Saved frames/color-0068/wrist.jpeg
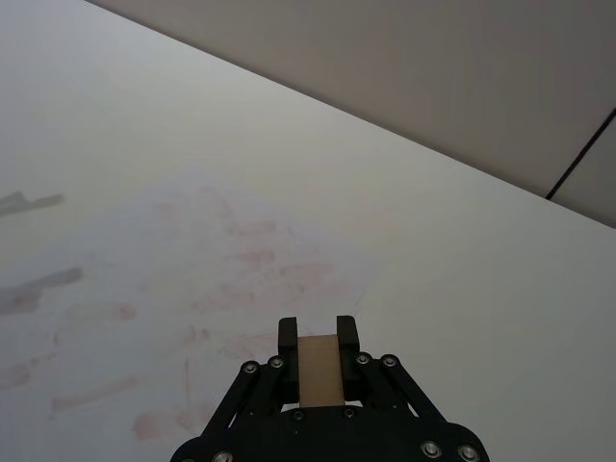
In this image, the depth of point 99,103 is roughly forty-one centimetres.
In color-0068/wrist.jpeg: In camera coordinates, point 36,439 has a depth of twenty centimetres.
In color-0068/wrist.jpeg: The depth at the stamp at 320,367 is fifteen centimetres.
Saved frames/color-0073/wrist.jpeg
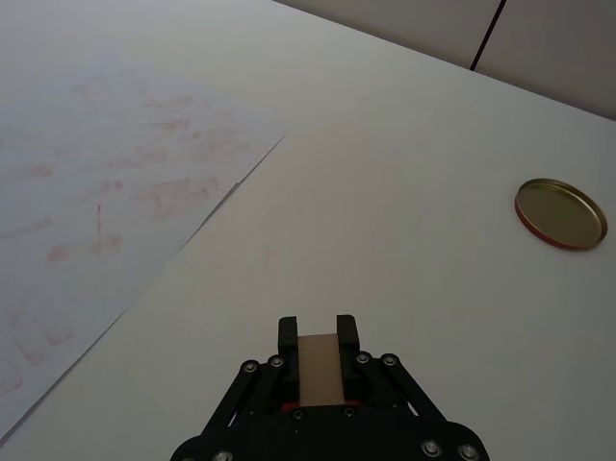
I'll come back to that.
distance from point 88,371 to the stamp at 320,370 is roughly thirteen centimetres
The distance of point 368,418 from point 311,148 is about twenty-four centimetres.
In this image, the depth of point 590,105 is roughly thirty-nine centimetres.
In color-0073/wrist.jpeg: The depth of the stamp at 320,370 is fifteen centimetres.
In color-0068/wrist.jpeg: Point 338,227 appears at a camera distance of thirty-four centimetres.
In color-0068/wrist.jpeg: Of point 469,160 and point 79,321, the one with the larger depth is point 469,160.
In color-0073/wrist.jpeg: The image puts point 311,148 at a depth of thirty-two centimetres.
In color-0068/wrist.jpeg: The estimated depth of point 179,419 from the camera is twenty-one centimetres.
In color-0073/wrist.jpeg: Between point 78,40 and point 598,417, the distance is fifty-one centimetres.
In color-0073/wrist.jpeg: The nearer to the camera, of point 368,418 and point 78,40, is point 368,418.
